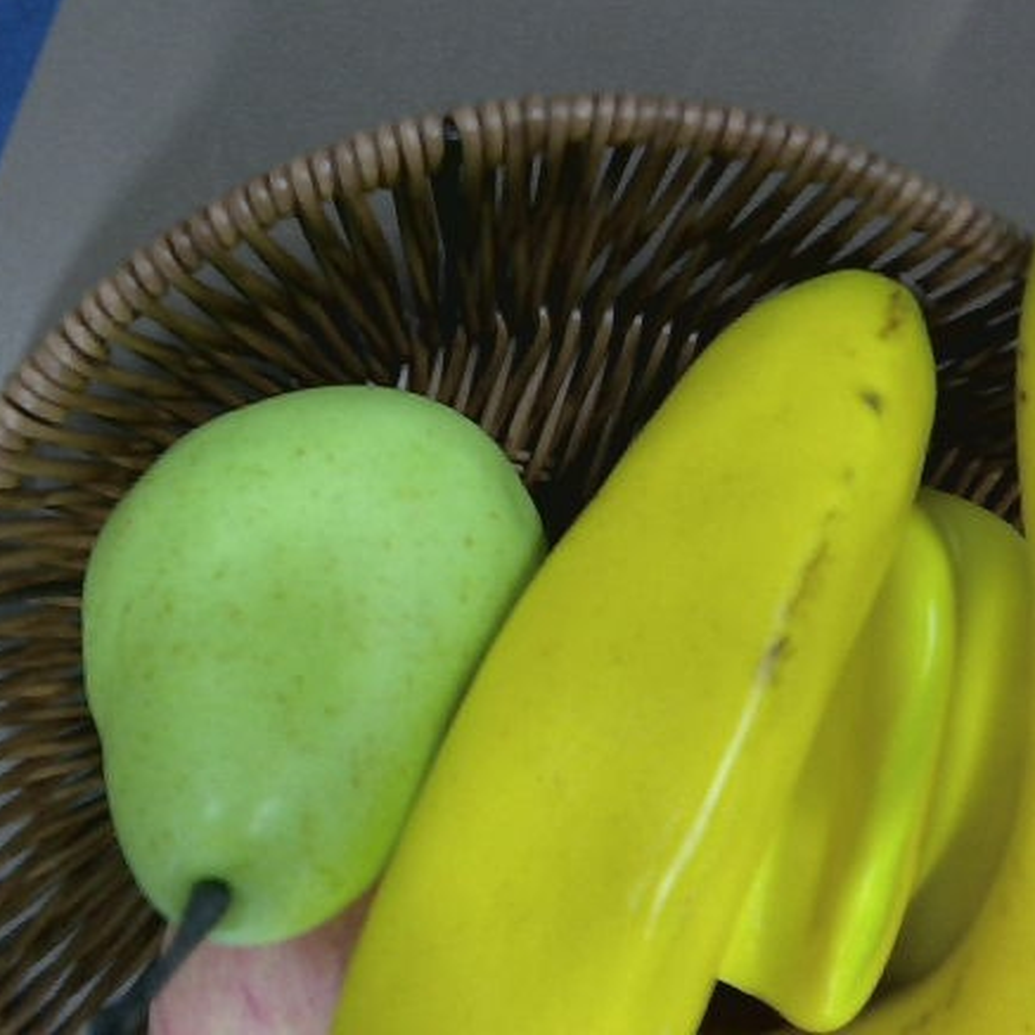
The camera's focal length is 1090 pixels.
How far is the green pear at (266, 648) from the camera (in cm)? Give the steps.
Physical size ≈ 7.8 cm
Edge pixels: (143, 889), (399, 392)
Apparent size = √((399 - 143)² + (889 - 392)²) = 559 px
Distance from the camera = focal length × physical size / apparent size = 1090 × 7.8 / 559 = 15.2 cm
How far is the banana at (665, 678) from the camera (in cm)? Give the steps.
Physical size ≈ 4.0 cm
Edge pixels: (510, 614), (812, 739)
Apparent size = √((812 - 510)² + (739 - 614)²) = 327 px
Distance from the camera = focal length × physical size / apparent size = 1090 × 4.0 / 327 = 13.3 cm
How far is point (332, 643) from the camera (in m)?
0.14
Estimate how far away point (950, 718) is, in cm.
16.6
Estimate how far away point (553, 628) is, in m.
0.14
